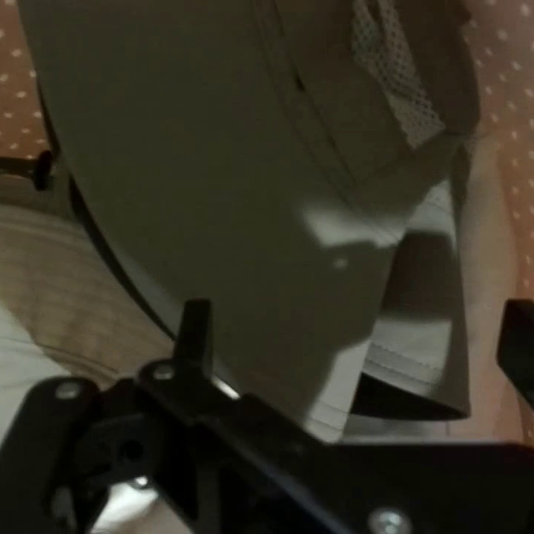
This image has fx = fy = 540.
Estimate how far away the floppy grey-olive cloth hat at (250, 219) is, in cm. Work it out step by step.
Actual size: about 15.8 cm
Edge pixels: (82, 219), (455, 219)
Size in pixels = 455 - 82 = 373 px
Depth = focal length * actual size / size in pixels = 540 * 15.8 / 373 = 22.9 cm
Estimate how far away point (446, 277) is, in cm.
22.8
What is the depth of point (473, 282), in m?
0.262
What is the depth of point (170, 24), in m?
0.201
